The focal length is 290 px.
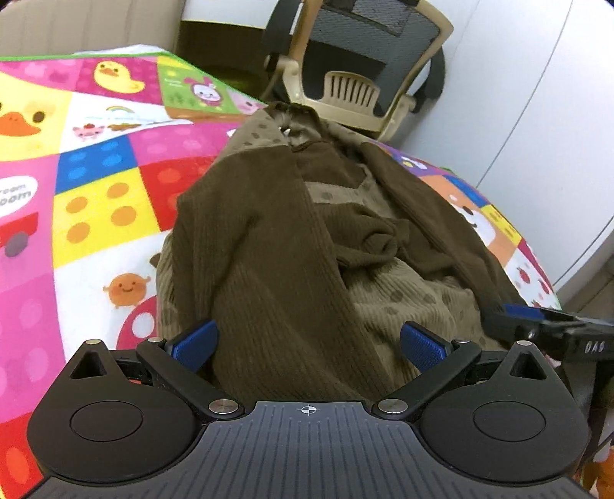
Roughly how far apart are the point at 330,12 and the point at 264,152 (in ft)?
2.192

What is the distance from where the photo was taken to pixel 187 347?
102 mm

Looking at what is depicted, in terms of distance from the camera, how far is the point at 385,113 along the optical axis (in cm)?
86.8

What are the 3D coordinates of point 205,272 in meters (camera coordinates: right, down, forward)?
(-0.060, 0.010, 0.160)

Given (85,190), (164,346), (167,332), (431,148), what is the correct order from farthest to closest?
(431,148) > (85,190) > (167,332) > (164,346)

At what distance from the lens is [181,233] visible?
6.69 inches

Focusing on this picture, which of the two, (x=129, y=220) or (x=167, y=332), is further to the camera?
(x=129, y=220)

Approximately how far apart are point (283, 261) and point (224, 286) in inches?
1.61

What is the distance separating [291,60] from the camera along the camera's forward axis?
27.43 inches

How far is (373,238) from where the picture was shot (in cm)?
21.3

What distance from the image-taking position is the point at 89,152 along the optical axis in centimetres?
24.2

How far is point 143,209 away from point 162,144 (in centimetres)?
11.4

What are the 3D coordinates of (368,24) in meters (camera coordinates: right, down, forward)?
(0.176, -0.667, 0.618)

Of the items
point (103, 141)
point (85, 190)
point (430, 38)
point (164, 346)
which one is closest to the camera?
point (164, 346)

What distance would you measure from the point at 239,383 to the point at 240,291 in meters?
0.053

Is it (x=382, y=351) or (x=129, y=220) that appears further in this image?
(x=129, y=220)

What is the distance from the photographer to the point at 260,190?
222mm

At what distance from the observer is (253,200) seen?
212mm

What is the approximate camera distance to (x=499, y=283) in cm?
26.3

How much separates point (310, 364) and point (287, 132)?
0.319 metres

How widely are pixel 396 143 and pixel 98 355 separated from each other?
3.801ft

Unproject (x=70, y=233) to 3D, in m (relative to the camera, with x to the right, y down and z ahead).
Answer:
(-0.188, -0.016, 0.168)

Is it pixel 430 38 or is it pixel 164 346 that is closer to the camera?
pixel 164 346
